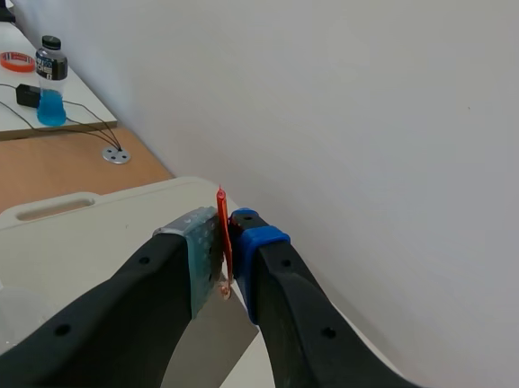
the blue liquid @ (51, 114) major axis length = 9.4 centimetres.
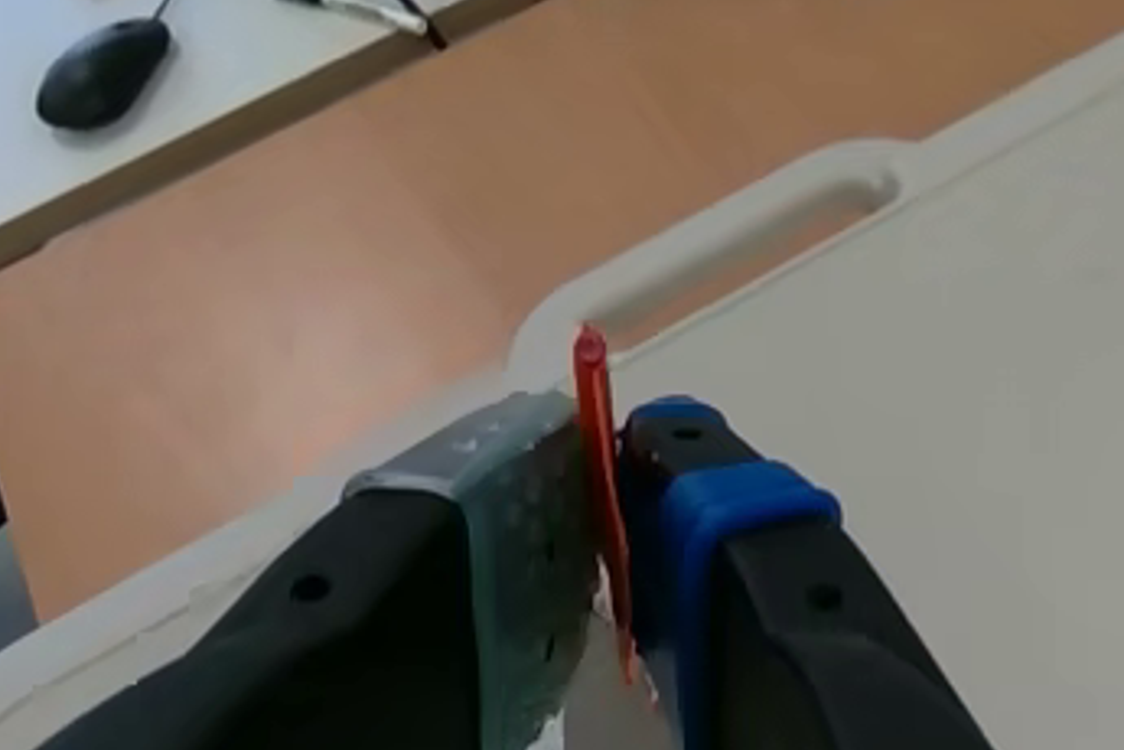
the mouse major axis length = 10.0 centimetres.
